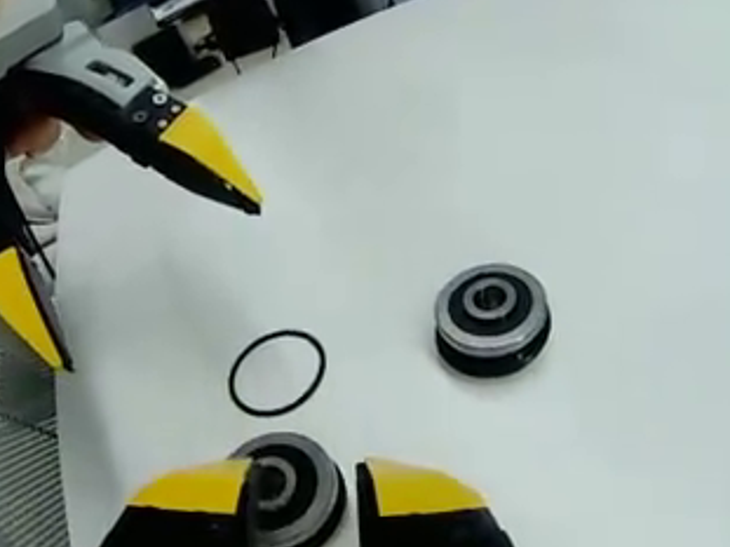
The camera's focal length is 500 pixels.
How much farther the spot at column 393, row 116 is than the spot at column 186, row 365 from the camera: 0.132 m.
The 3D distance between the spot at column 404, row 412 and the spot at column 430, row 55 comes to 0.360 m.
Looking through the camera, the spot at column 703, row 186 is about 0.209 m away.
